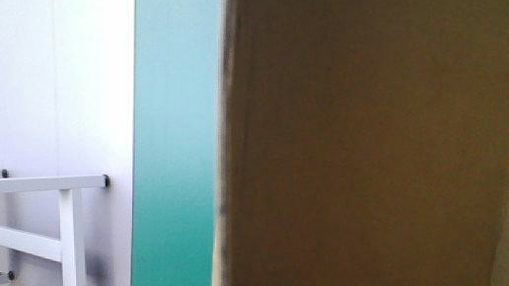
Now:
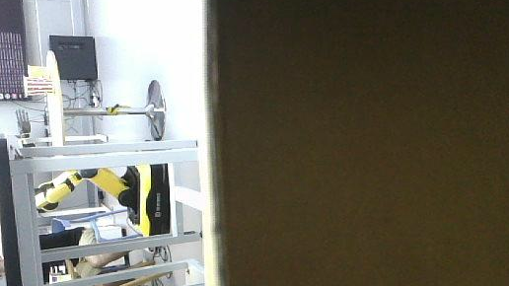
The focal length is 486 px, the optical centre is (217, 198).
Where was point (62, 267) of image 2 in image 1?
out of view
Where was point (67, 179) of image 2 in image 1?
out of view
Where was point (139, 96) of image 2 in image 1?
out of view
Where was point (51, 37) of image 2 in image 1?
out of view
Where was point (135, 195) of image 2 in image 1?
out of view
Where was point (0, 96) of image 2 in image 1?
out of view
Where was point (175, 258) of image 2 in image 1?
out of view
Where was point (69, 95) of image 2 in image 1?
out of view
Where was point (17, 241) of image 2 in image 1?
out of view
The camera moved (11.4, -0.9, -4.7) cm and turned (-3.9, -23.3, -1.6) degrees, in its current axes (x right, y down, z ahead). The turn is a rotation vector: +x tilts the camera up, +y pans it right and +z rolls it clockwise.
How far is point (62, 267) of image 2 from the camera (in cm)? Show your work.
In image 1: out of view, so can't triangulate
Estimated depth ≈ 347.3 cm
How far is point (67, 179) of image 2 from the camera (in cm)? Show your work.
In image 1: out of view, so can't triangulate
Estimated depth ≈ 336.6 cm
